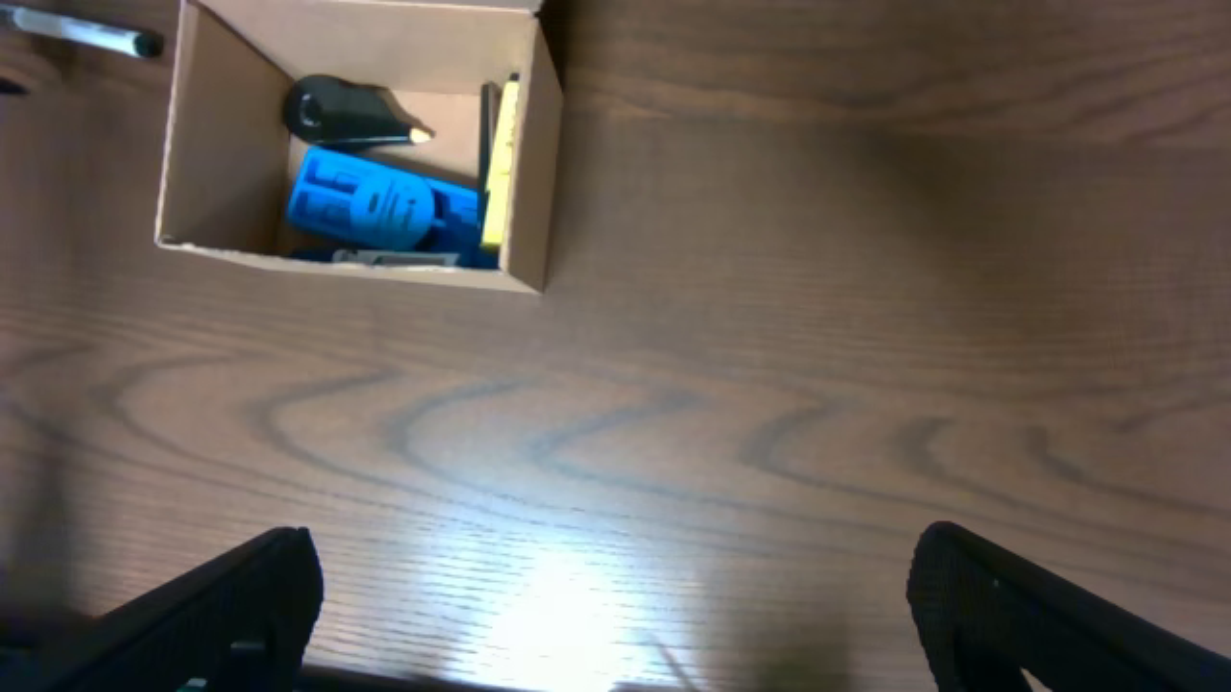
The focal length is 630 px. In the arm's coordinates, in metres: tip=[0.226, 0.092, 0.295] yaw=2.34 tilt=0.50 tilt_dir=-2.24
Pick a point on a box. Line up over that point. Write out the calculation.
Box: pixel (426, 49)
Going straight down, the gripper lands at: (646, 430)
Error right in the image ≈ -0.127 m
Error up in the image ≈ 0.224 m
Image right, in the arm's axes = (cos(yaw), sin(yaw)) = (cos(2.34), sin(2.34)) = (-0.696, 0.718)
Image up, in the arm's axes = (-sin(yaw), cos(yaw)) = (-0.718, -0.696)
Move = error right × image right + error up × image up = -0.127 × (-0.696, 0.718) + 0.224 × (-0.718, -0.696) = (-0.072, -0.247) m
Goal = tip + move = (0.226, 0.092) + (-0.072, -0.247) = (0.154, -0.155) m
Distance to move = √((-0.072)² + (-0.247)²) = 0.257 m
Already lined up (within 0.02 m)? 0.257 ≥ 0.02, so no
